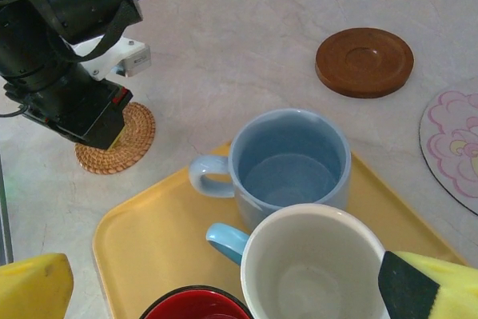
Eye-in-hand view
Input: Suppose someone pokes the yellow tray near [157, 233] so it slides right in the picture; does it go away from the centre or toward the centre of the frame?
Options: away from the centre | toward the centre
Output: toward the centre
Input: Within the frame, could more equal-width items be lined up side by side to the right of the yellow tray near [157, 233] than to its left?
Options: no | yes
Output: yes
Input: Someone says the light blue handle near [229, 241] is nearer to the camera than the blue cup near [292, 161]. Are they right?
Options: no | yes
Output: yes
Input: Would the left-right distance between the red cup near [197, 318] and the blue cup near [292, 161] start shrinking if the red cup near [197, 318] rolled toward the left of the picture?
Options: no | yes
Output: no
